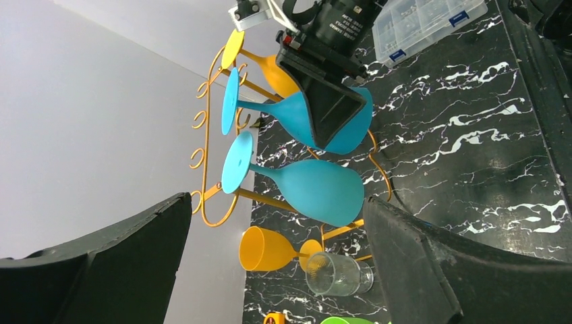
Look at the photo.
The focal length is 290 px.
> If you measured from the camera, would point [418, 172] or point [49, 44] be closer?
point [418, 172]
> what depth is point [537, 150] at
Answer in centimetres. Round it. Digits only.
40
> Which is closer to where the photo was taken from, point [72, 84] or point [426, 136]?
point [426, 136]
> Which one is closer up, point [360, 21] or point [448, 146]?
point [360, 21]
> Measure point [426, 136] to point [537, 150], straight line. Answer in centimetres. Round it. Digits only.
16
